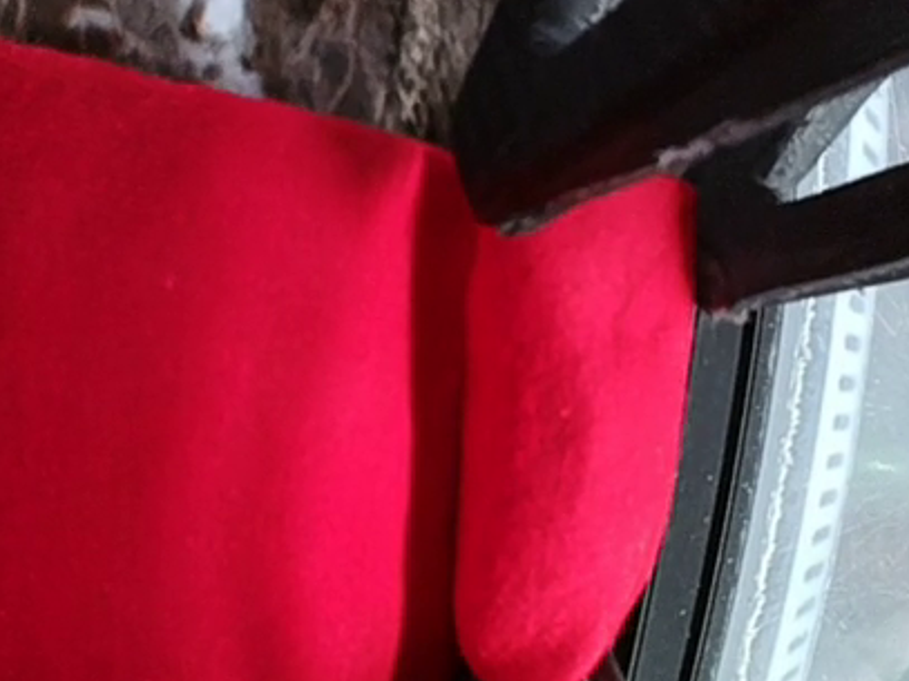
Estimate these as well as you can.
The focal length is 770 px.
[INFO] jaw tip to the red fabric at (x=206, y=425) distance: 56 mm
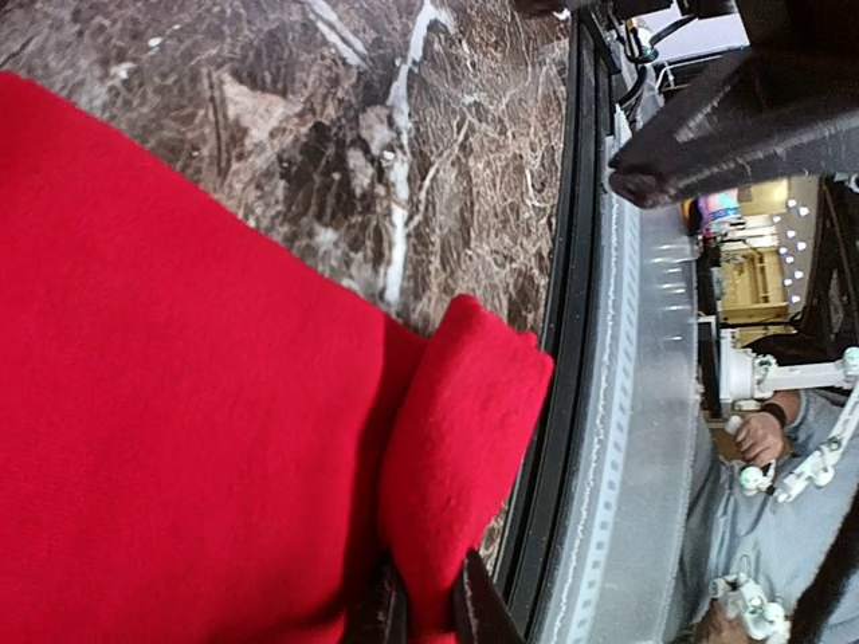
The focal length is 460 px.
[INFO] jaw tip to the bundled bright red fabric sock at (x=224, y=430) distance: 55 mm
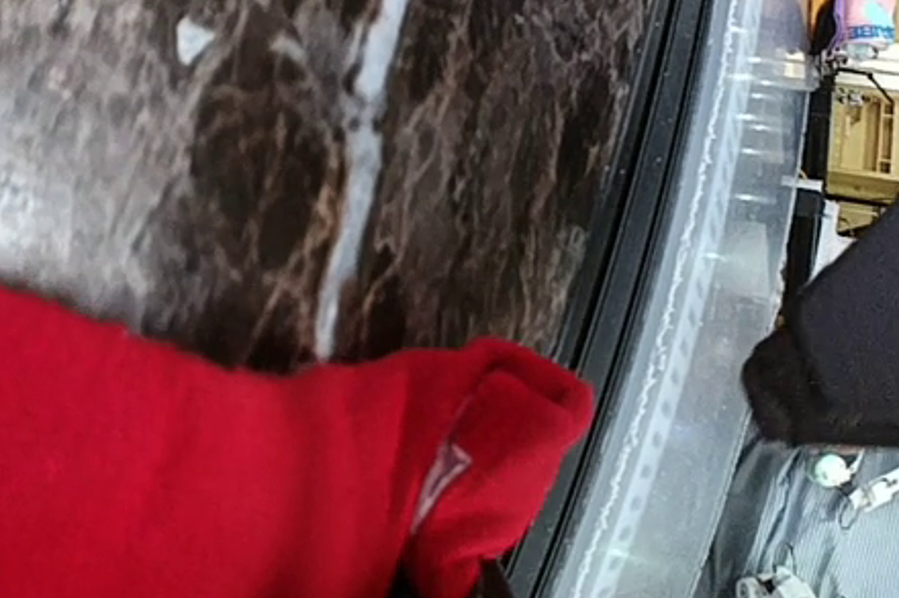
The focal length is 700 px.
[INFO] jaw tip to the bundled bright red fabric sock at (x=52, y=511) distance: 64 mm
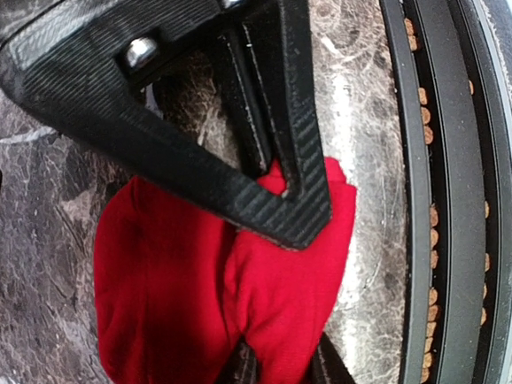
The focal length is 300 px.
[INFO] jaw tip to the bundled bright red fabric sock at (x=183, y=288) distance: 37 mm
